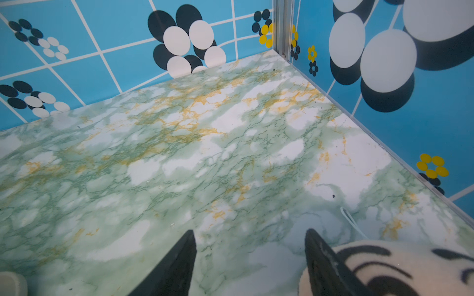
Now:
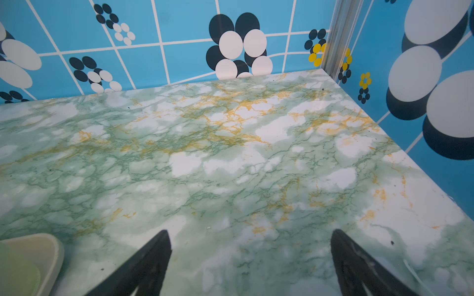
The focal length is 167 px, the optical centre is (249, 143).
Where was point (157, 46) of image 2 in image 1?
[97, 56]
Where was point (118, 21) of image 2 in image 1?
[43, 36]
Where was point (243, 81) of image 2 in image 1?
[197, 76]
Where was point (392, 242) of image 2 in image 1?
[333, 195]
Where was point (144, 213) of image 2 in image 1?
[107, 228]
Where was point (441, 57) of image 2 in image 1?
[363, 21]
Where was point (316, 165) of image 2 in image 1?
[269, 143]
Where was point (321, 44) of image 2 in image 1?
[267, 24]
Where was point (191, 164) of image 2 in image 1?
[151, 170]
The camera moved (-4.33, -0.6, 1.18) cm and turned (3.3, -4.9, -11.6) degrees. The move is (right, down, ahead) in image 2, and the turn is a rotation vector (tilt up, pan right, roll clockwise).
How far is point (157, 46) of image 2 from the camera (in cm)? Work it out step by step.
Same point in image 1: (97, 56)
Lens distortion: small, but non-square pixels can throw off triangulation
Estimated depth ≈ 36.6 cm
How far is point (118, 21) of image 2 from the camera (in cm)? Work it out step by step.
Same point in image 1: (43, 36)
Lens distortion: small, but non-square pixels can throw off triangulation
Estimated depth ≈ 33.0 cm
